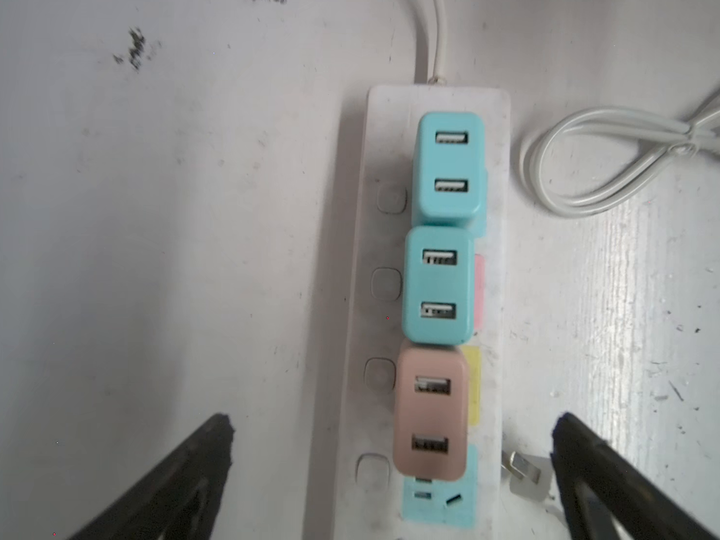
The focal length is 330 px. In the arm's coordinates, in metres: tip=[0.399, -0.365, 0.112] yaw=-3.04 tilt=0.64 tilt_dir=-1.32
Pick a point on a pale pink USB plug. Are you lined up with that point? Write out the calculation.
Pale pink USB plug: at (430, 416)
Going straight down, the gripper lands at: (395, 404)
Gap right in the picture ≈ 0.013 m
Gap up in the picture ≈ -0.003 m
Picture right, in the arm's axes = (cos(yaw), sin(yaw)) = (cos(-3.04), sin(-3.04)) = (-0.995, -0.101)
Picture up, in the arm's axes = (-sin(yaw), cos(yaw)) = (0.101, -0.995)
Move = gap right × picture right + gap up × picture up = 0.013 × (-0.995, -0.101) + (-0.003) × (0.101, -0.995) = (-0.013, 0.002) m
New position = tip + move = (0.399, -0.365) + (-0.013, 0.002) = (0.386, -0.363) m
Distance to move = √((-0.013)² + 0.002²) = 0.013 m
Lined up (within 0.02 m)? 0.013 < 0.02, so yes
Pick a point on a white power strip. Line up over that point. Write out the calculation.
White power strip: at (371, 514)
Going straight down, the gripper lands at: (395, 404)
Gap right in the picture ≈ -0.015 m
Gap up in the picture ≈ -0.058 m
Picture right, in the arm's axes = (cos(yaw), sin(yaw)) = (cos(-3.04), sin(-3.04)) = (-0.995, -0.101)
Picture up, in the arm's axes = (-sin(yaw), cos(yaw)) = (0.101, -0.995)
Move = gap right × picture right + gap up × picture up = -0.015 × (-0.995, -0.101) + (-0.058) × (0.101, -0.995) = (0.009, 0.059) m
New position = tip + move = (0.399, -0.365) + (0.009, 0.059) = (0.408, -0.306) m
Distance to move = √(0.009² + 0.059²) = 0.060 m
Already lined up (within 0.02 m)? 0.060 ≥ 0.02, so no
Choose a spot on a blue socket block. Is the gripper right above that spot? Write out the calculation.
Blue socket block: at (449, 173)
Going straight down, the gripper lands at: (395, 404)
Gap right in the picture ≈ 0.022 m
Gap up in the picture ≈ 0.079 m
Picture right, in the arm's axes = (cos(yaw), sin(yaw)) = (cos(-3.04), sin(-3.04)) = (-0.995, -0.101)
Picture up, in the arm's axes = (-sin(yaw), cos(yaw)) = (0.101, -0.995)
Move = gap right × picture right + gap up × picture up = 0.022 × (-0.995, -0.101) + 0.079 × (0.101, -0.995) = (-0.014, -0.081) m
New position = tip + move = (0.399, -0.365) + (-0.014, -0.081) = (0.385, -0.446) m
Distance to move = √((-0.014)² + (-0.081)²) = 0.082 m
Lined up (within 0.02 m)? 0.082 ≥ 0.02, so no
